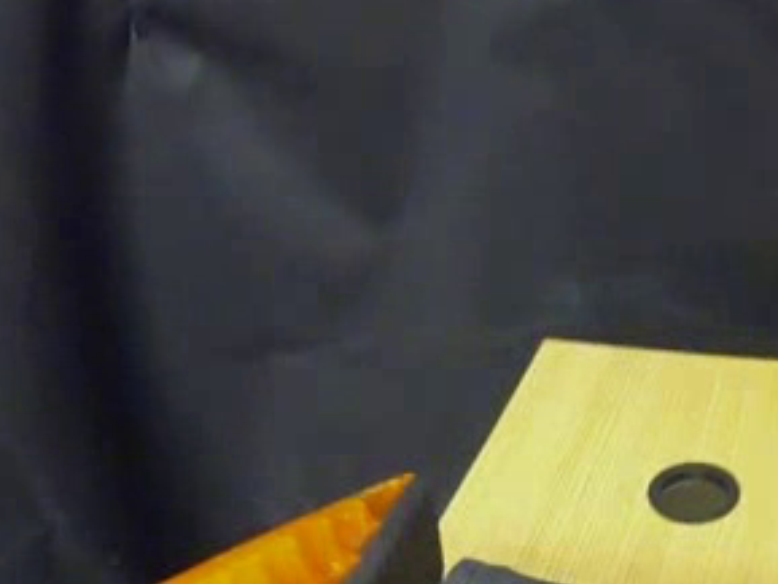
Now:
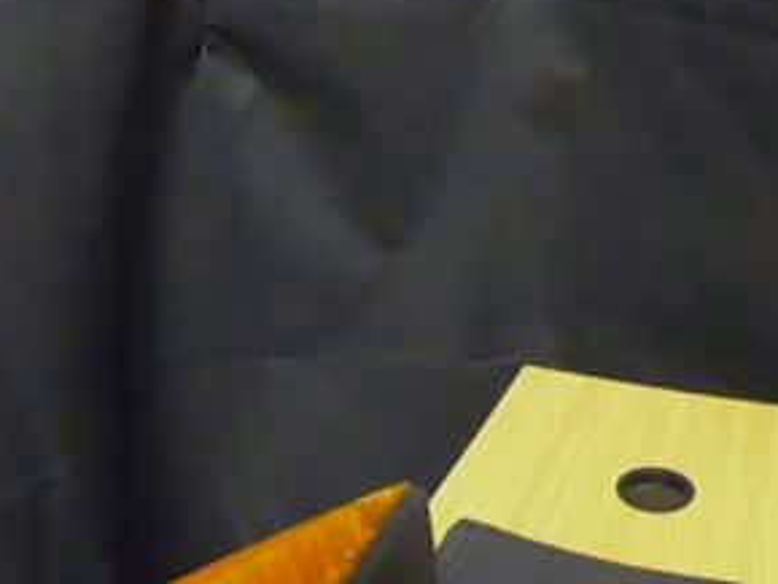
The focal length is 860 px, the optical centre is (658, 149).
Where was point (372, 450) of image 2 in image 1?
[393, 448]
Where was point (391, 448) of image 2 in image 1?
[412, 443]
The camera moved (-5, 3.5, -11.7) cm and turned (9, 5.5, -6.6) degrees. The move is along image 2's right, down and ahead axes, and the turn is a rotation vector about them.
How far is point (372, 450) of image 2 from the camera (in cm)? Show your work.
Match in image 1: (393, 448)
Lens distortion: too large to triangulate
Estimated depth: about 72.9 cm
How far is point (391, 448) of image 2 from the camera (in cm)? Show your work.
Match in image 1: (412, 443)
Lens distortion: too large to triangulate
Estimated depth: about 73.2 cm
